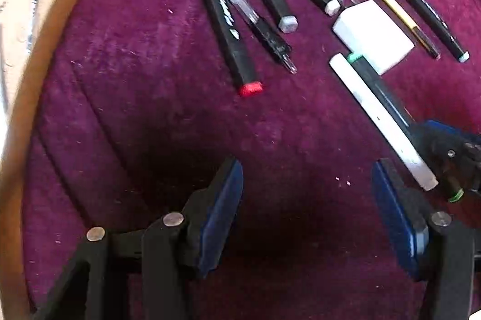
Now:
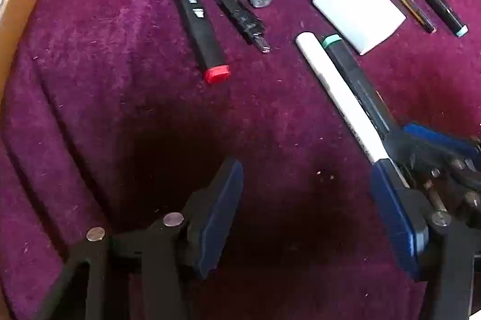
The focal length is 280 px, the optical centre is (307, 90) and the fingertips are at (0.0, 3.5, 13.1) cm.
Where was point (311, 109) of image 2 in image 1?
[332, 123]
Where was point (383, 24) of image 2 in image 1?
[394, 51]
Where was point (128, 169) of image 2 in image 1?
[168, 171]
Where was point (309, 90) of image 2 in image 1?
[331, 106]
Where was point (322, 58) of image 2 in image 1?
[349, 72]
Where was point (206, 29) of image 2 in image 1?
[241, 49]
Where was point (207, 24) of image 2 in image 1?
[242, 45]
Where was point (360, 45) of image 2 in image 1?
[376, 68]
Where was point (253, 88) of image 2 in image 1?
[282, 103]
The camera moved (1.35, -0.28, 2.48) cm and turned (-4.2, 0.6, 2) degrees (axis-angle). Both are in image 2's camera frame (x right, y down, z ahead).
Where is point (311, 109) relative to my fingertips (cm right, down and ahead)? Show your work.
Match in image 1: (332, 123)
Lens distortion: small
Without the rotation = (332, 123) rotated by (4.2, -0.6, -2) degrees = (330, 101)
Parallax in x = 330 − 311 = 19 px
Pixels from centre = 330 − 307 = 23 px
Depth = (focal length × move right − pixels from centre × move ahead) ÷ parallax = (280 × 1.35 − 23 × 2.48) ÷ 19 = (378 − 57.04) ÷ 19 = 320.96 ÷ 19 = 16.9 cm
Right of the camera = (x − centre x) × depth ÷ focal length = (311 − 307) × 16.9 ÷ 280 = 0.2 cm
Down from the camera = (y − centre y) × depth ÷ focal length = (109 − 90) × 16.9 ÷ 280 = 1.1 cm
Offset = (right, down, depth) − fingertips = (0.2, 1.1, 16.9) − (0.0, 3.5, 13.1) = (0.2, -2.4, 3.8) cm
Between the fingers? no
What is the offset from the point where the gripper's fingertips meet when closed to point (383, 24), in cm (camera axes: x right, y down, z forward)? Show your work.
Match in image 1: (394, 51)
Lens distortion: small
Without the rotation = (394, 51) rotated by (4.2, -0.6, -2) degrees = (390, 27)
Parallax in x = 390 − 383 = 7 px, too small to triangulate
Depth ≈ 19.4 cm
Right of the camera ≈ 5.6 cm
Down from the camera ≈ -4.7 cm
Offset = (right, down, depth) − fingertips = (5.6, -4.7, 19.4) − (0.0, 3.5, 13.1) = (5.6, -8.2, 6.3) cm
Between the fingers? no
